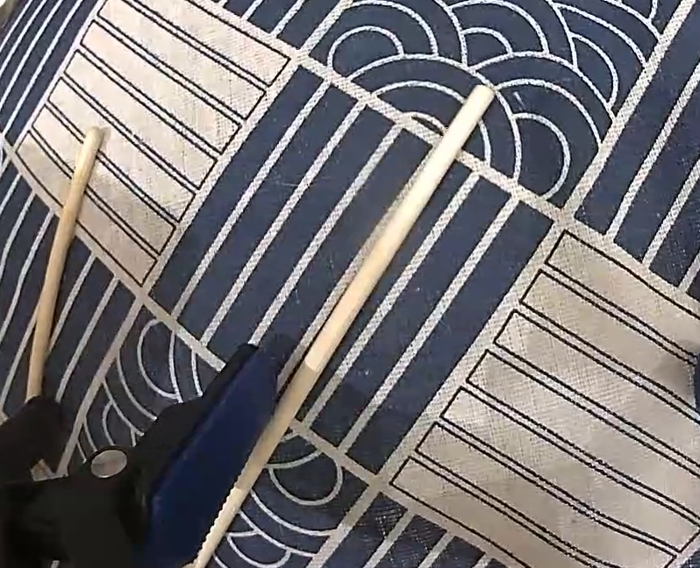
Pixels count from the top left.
Let me know the depth of the surface at [403, 154]. Measure in inches. -> 4.7
Let me know the depth of the surface at [143, 346]. Measure in inches. -> 5.4
How far is the surface at [394, 325] from where the picture was taken, in inches? -> 4.8
Figure out the depth difference between the surface at [443, 12] and the closer surface at [200, 477]
Measure in inches. -> 1.2
